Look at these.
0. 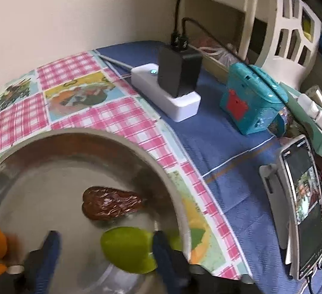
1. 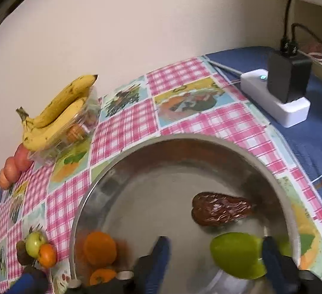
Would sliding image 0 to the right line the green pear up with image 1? yes
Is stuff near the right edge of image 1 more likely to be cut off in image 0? no
